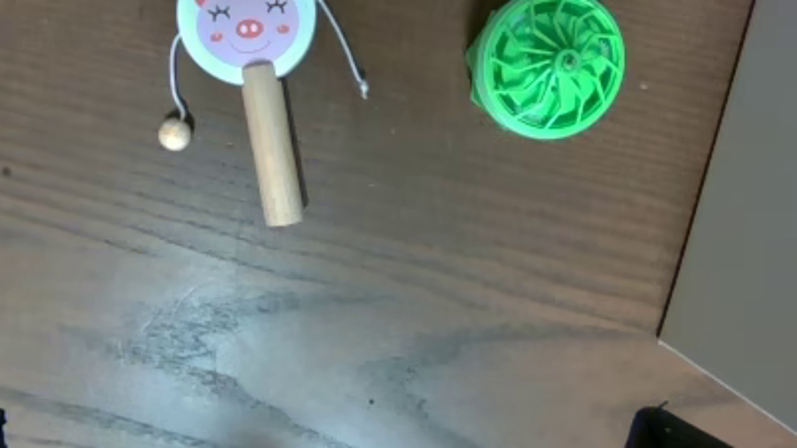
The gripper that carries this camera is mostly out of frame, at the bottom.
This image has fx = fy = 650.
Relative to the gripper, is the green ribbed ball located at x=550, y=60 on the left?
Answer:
No
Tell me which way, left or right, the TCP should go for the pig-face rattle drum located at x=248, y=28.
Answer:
Left, that's it.
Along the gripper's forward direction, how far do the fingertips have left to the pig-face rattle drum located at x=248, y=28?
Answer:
Looks like 0.165 m.
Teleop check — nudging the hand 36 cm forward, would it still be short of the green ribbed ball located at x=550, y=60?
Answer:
No
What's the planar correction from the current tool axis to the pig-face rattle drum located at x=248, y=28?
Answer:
It's 0.020 m to the left and 0.031 m up in the gripper's frame.
